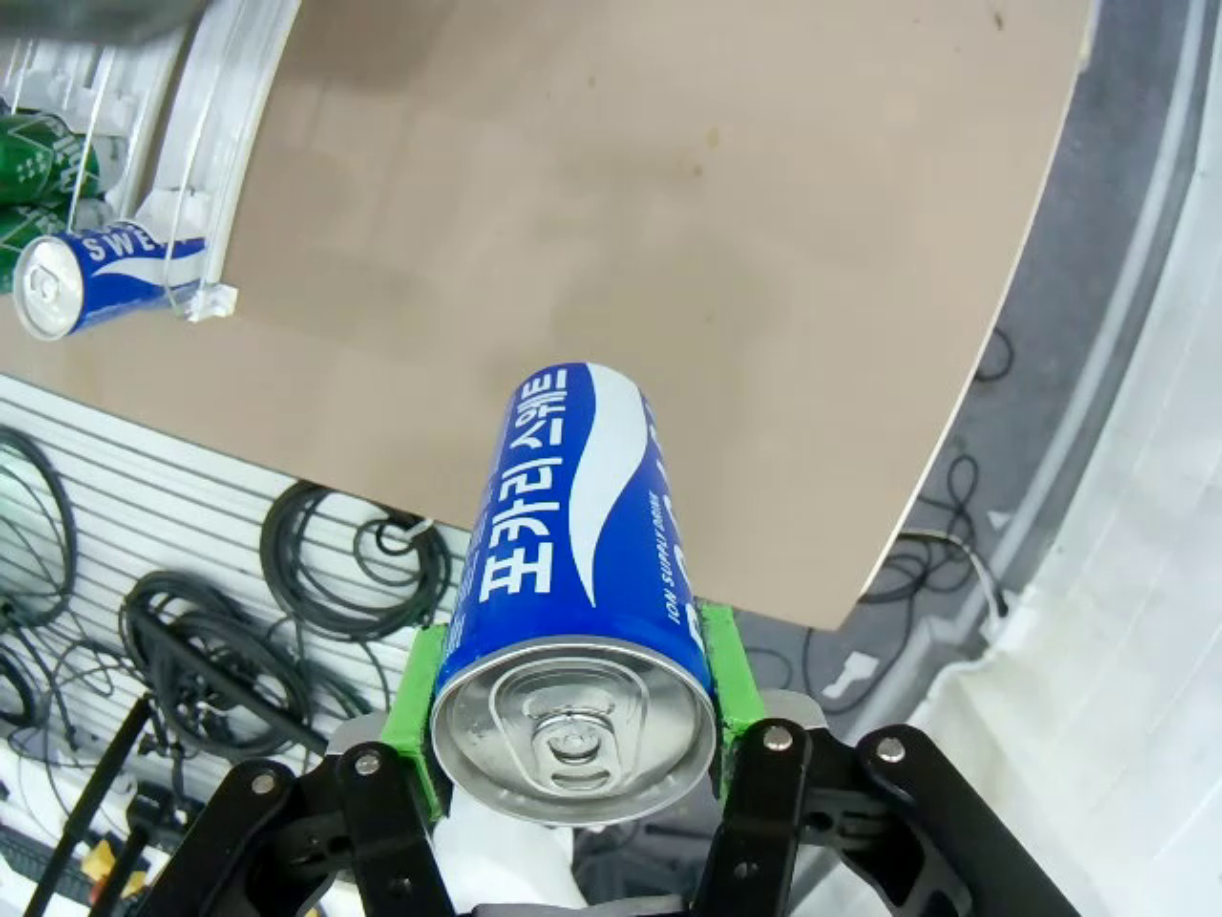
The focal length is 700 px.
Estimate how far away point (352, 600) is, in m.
0.635
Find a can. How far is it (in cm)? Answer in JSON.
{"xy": [575, 717], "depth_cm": 11.7}
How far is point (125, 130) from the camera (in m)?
0.328
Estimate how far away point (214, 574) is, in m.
0.621
